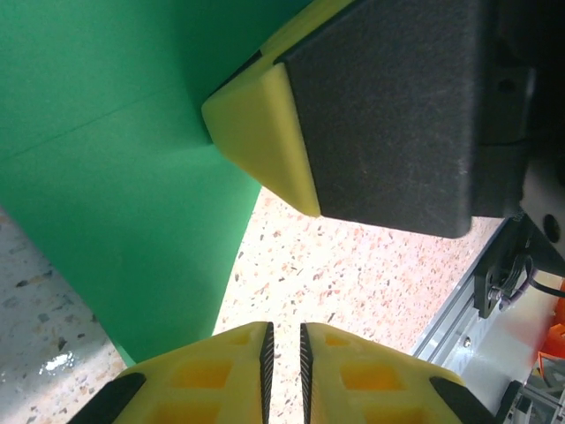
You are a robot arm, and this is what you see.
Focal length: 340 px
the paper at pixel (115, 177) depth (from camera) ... 8.6 centimeters
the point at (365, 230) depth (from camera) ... 16.7 centimeters
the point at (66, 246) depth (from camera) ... 8.2 centimeters
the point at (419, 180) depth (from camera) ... 7.0 centimeters
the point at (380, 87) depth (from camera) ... 6.0 centimeters
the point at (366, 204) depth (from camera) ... 7.6 centimeters
